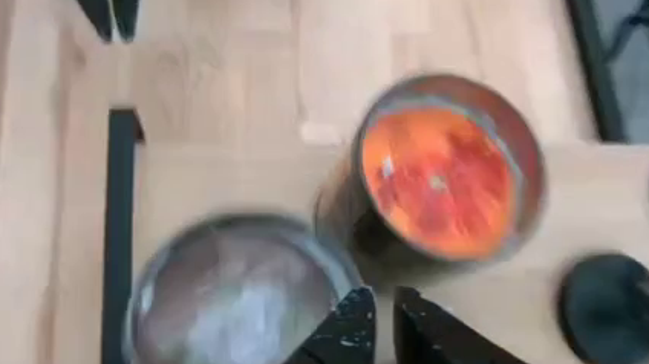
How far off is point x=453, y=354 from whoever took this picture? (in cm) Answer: 7.0 centimeters.
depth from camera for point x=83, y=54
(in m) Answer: 0.422 meters.
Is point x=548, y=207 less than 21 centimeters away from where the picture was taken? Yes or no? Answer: No.
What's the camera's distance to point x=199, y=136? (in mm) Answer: 417 millimeters.
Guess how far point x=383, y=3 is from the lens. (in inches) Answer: 19.6 inches.
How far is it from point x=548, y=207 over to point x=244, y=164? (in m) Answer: 0.177 meters.
